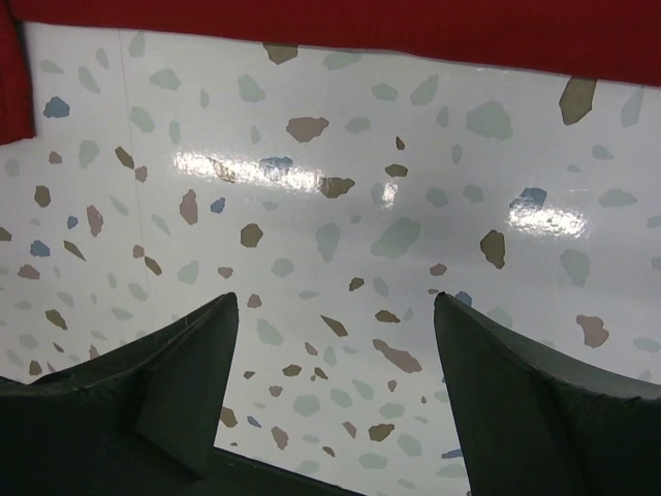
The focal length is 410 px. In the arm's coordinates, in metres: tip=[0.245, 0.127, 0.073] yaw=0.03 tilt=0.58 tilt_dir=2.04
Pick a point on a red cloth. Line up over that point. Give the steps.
Red cloth: pixel (591, 38)
Where the gripper would land: (371, 246)
Gap right in the image ≈ 0.083 m
Gap up in the image ≈ 0.092 m
Image right, in the arm's axes = (cos(yaw), sin(yaw)) = (cos(0.03), sin(0.03)) = (1.000, 0.030)
Image up, in the arm's axes = (-sin(yaw), cos(yaw)) = (-0.030, 1.000)
Move = gap right × image right + gap up × image up = 0.083 × (1.000, 0.030) + 0.092 × (-0.030, 1.000) = (0.080, 0.094) m
Target = tip + move = (0.245, 0.127) + (0.080, 0.094) = (0.325, 0.221) m
Length of the move = √(0.080² + 0.094²) = 0.123 m
Lined up already (within 0.02 m)? 0.123 ≥ 0.02, so no
